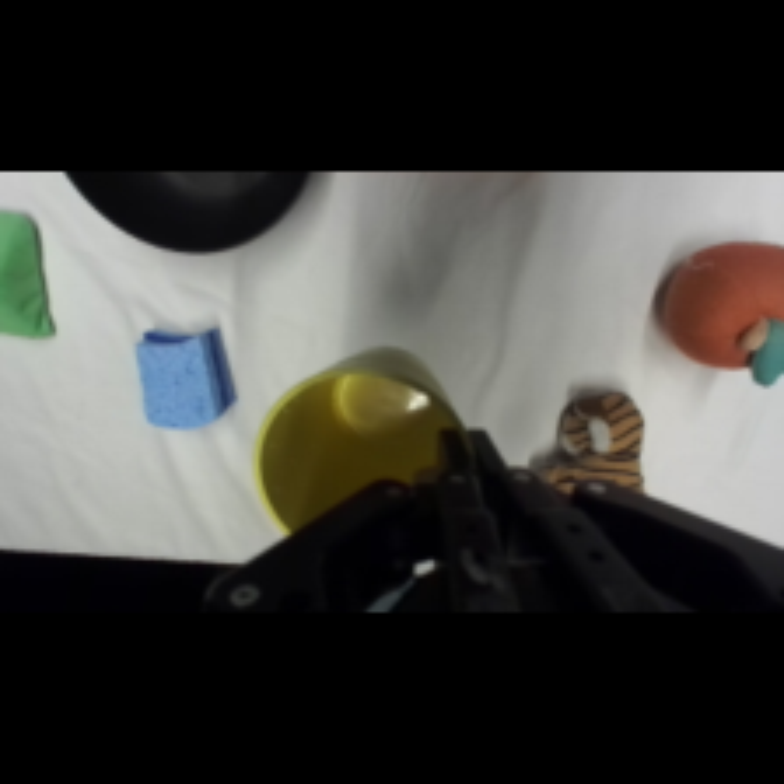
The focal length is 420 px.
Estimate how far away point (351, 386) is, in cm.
20.9
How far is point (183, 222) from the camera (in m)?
0.31
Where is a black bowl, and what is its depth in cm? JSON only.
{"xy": [173, 211], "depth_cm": 31.0}
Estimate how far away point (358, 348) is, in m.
0.36
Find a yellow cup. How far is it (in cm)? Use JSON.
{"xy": [379, 414], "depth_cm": 21.4}
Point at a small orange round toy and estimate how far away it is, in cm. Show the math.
Location: (722, 306)
Edge pixels: (722, 246), (722, 365)
Apparent size = 365 − 246 = 119 px
Physical size ≈ 8.3 cm
Depth = focal length × physical size / apparent size = 420 × 8.3 / 119 = 29.3 cm
